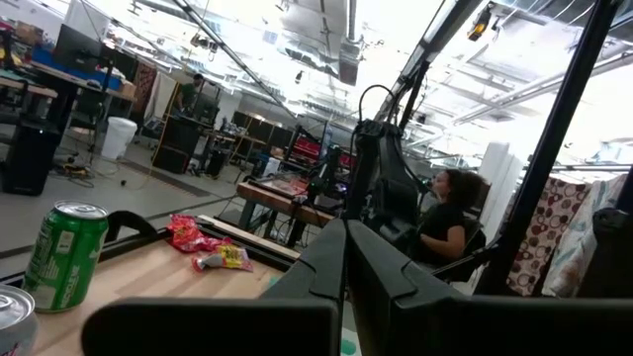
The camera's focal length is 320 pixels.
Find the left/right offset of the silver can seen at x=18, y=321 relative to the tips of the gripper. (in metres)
0.195 m to the left
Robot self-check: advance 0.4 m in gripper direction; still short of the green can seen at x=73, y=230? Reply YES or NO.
NO
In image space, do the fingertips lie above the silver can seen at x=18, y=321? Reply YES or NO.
YES
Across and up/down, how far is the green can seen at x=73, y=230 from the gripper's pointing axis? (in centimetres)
28.9 cm to the left / 12.1 cm down
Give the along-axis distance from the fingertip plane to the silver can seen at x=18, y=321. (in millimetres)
57 mm
